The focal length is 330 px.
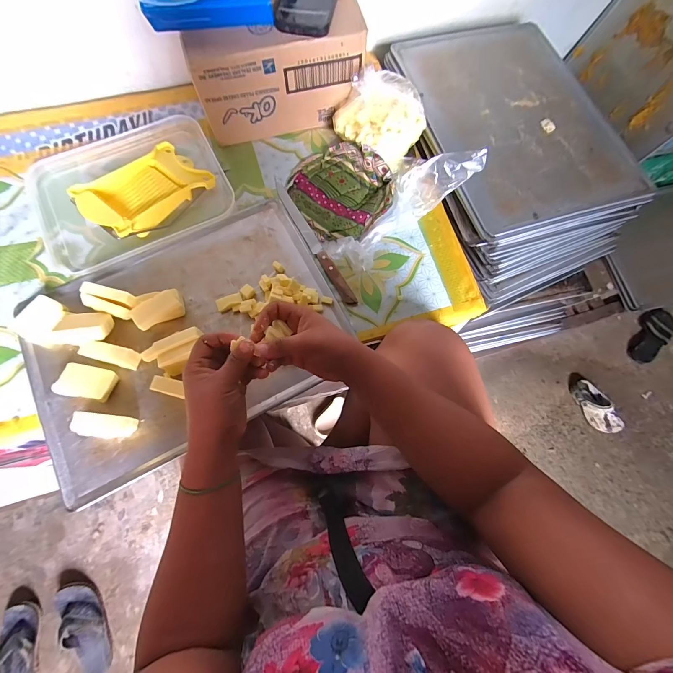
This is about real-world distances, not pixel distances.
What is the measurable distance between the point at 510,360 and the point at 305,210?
43.22 inches

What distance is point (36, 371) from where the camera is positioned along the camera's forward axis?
1.591ft

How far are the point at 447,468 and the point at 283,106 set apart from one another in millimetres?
624

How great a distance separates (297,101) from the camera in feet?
1.88

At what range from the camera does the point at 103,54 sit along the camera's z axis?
1.998 ft

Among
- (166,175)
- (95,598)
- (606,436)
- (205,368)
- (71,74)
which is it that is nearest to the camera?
(205,368)

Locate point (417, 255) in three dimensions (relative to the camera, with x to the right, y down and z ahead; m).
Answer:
(0.137, -0.136, 0.552)

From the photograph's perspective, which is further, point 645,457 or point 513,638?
point 645,457

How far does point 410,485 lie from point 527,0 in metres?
0.99

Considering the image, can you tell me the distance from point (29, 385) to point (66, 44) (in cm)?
61.0

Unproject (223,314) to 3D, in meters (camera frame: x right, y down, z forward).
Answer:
(-0.180, -0.035, 0.525)

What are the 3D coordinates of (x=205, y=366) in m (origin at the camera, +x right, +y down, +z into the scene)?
(-0.143, 0.032, 0.359)

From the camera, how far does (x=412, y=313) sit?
0.53 metres

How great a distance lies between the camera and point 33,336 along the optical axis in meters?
0.50

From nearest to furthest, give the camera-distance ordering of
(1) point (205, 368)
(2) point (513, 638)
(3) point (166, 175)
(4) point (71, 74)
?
(2) point (513, 638)
(1) point (205, 368)
(3) point (166, 175)
(4) point (71, 74)

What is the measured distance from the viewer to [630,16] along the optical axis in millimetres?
752

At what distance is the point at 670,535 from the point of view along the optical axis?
110.6cm

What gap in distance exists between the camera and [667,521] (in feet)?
3.66

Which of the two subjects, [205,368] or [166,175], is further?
[166,175]

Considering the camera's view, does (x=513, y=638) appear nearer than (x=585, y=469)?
Yes

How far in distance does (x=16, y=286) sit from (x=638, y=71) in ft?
4.43

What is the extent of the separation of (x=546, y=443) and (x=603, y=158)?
0.99m

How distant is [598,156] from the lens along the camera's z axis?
23.56 inches
